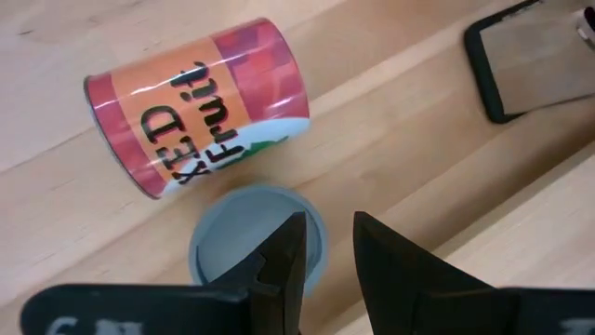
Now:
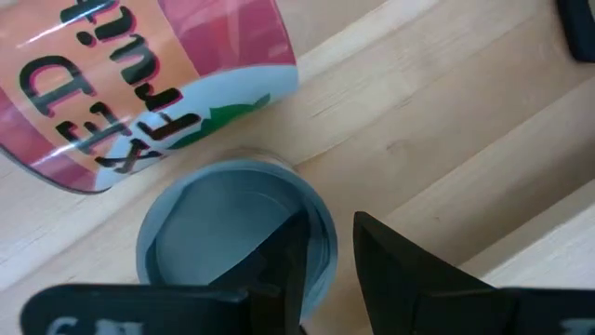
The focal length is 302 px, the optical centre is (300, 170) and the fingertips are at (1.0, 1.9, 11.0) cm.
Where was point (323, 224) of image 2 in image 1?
[317, 229]
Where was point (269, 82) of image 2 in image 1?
[290, 128]
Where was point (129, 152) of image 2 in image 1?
[193, 169]
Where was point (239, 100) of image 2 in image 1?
[269, 139]
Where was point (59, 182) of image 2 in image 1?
[143, 187]
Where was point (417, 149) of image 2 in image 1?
[384, 177]
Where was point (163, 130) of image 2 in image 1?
[219, 156]
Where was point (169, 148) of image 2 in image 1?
[217, 168]
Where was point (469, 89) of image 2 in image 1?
[420, 136]
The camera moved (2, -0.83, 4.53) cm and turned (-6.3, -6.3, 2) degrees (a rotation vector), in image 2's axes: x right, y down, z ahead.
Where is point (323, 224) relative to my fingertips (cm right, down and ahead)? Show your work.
In image 1: (317, 229)
Lens distortion: small
With the camera's turn undone = (317, 229) rotated by (6.3, 6.3, -2) degrees = (352, 194)
Disparity in y = 194 - 224 = -30 px
Pixels from centre = 194 - 170 = 24 px
Depth = (focal length * move down - pixels from centre * move ahead) / disparity = (302 * (-0.83) - 24 * 4.53) / (-30) = (-250.66 - 108.72) / (-30) = -359.38 / (-30) = 12.0 cm
Right of the camera = (x - centre x) * depth / focal length = (323 - 300) * 12.0 / 302 = 0.9 cm
Down from the camera = (y - centre y) * depth / focal length = (224 - 170) * 12.0 / 302 = 2.1 cm
Offset = (right, down, depth) - fingertips = (0.9, 2.1, 12.0) - (1.0, 1.9, 11.0) = (-0.1, 0.2, 1.0) cm
Would the fingertips close on that exact spot? maybe
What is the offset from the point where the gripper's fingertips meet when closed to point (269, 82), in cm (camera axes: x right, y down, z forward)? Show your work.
In image 1: (290, 128)
Lens distortion: small
With the camera's turn undone = (290, 128) rotated by (6.3, 6.3, -2) degrees = (321, 93)
Disparity in x = 321 - 269 = 52 px
Pixels from centre = 321 - 300 = 21 px
Depth = (focal length * move right - pixels from centre * move ahead) / disparity = (302 * 2 - 21 * 4.53) / 52 = (604 - 95.13) / 52 = 508.87 / 52 = 9.8 cm
Right of the camera = (x - centre x) * depth / focal length = (269 - 300) * 9.8 / 302 = -1.0 cm
Down from the camera = (y - centre y) * depth / focal length = (82 - 170) * 9.8 / 302 = -2.9 cm
Offset = (right, down, depth) - fingertips = (-1.0, -2.9, 9.8) - (1.0, 1.9, 11.0) = (-2.0, -4.8, -1.2) cm
Would the fingertips close on that exact spot? no
